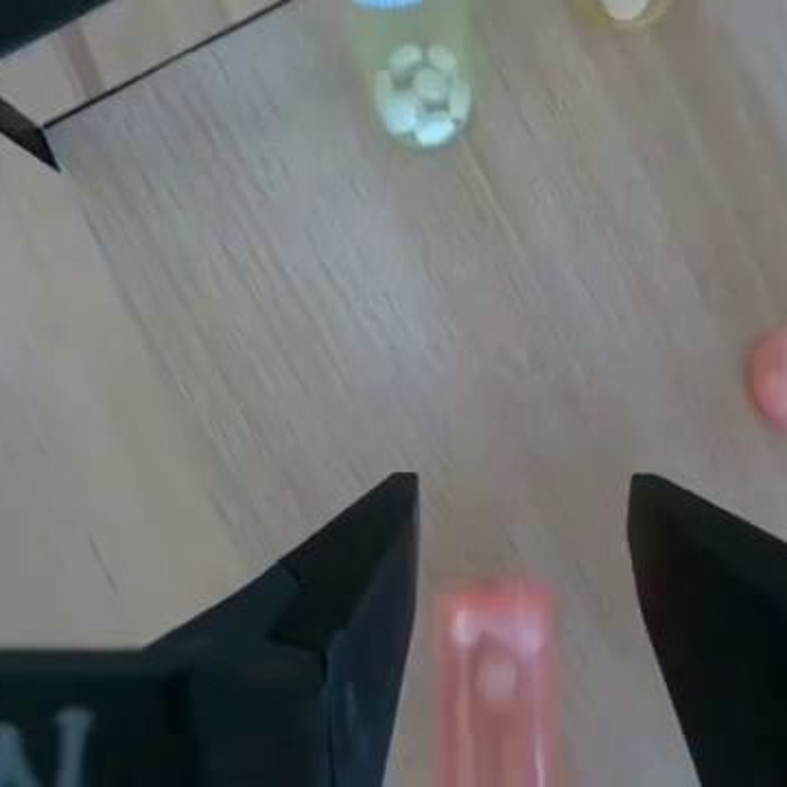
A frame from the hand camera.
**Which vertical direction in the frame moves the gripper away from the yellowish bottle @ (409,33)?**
down

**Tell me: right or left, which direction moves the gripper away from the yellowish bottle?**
right

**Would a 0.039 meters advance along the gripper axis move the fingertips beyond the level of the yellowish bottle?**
Nope

